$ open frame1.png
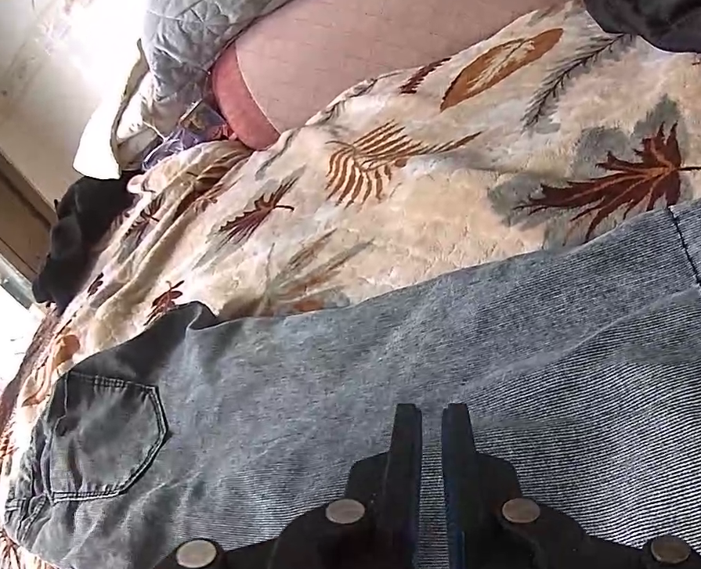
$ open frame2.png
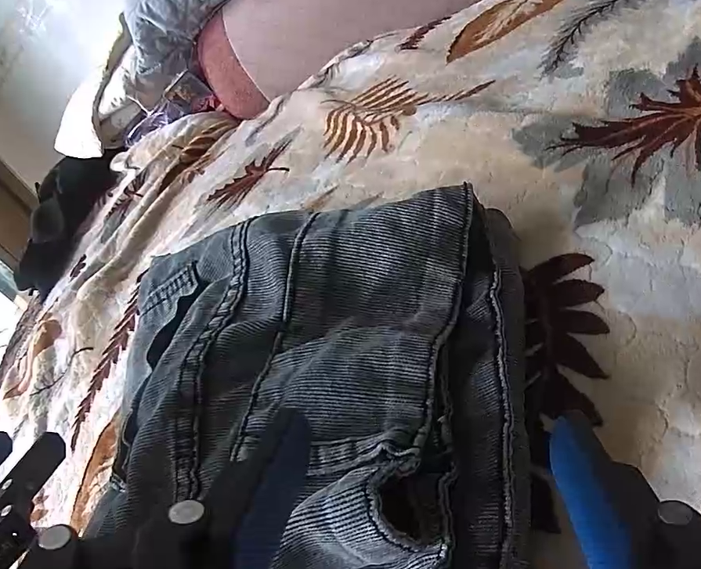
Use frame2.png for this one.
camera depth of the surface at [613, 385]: 14.9 cm
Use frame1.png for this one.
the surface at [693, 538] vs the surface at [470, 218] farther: the surface at [470, 218]
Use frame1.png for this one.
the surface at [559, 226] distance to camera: 25.2 cm
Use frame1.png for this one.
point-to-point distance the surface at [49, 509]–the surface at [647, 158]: 52.8 cm
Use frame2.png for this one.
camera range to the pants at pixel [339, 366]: 16.5 cm
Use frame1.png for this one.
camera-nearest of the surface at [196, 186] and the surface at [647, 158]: the surface at [647, 158]
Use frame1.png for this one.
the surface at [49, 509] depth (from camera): 32.3 cm
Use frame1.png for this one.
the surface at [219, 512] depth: 24.1 cm
